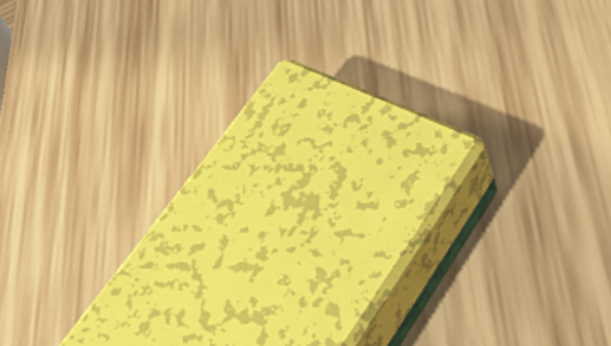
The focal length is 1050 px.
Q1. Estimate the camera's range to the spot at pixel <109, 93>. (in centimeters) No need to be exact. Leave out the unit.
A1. 33

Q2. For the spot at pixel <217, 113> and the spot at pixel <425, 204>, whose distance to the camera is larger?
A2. spot at pixel <217, 113>

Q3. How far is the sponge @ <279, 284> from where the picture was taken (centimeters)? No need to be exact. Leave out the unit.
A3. 25

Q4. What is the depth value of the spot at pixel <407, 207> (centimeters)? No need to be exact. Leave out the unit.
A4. 25

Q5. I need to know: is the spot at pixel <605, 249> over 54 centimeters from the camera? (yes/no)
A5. no

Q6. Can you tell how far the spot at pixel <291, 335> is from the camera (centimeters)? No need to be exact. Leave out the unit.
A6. 24

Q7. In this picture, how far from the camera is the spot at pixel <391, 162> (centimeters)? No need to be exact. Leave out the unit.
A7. 26

